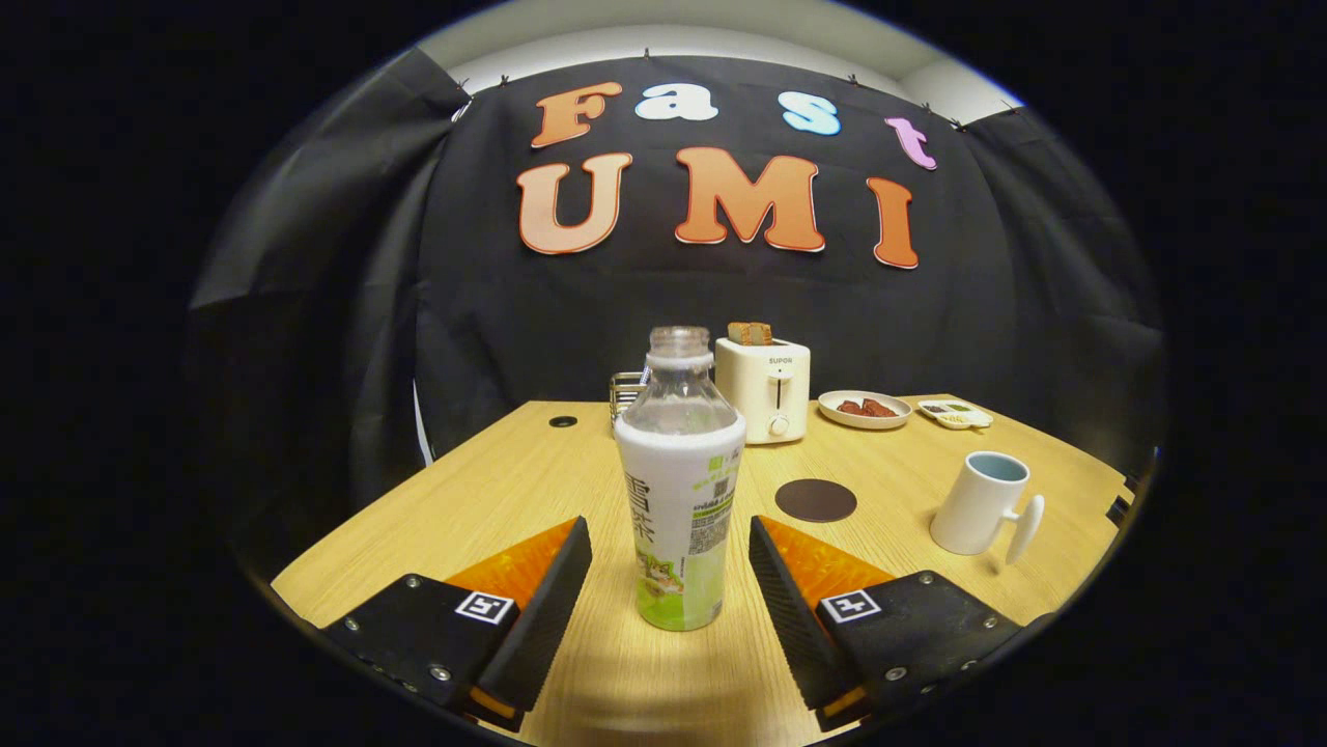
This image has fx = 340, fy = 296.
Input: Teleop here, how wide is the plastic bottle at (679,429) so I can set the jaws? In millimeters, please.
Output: I'd put it at 48 mm.
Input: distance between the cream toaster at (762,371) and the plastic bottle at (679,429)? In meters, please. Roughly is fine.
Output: Roughly 0.36 m.
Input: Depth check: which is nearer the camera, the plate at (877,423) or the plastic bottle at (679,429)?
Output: The plastic bottle is nearer the lens.
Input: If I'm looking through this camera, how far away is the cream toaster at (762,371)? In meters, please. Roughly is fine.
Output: Roughly 0.47 m from the viewpoint.
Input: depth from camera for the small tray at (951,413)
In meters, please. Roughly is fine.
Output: It's roughly 0.52 m from the lens.
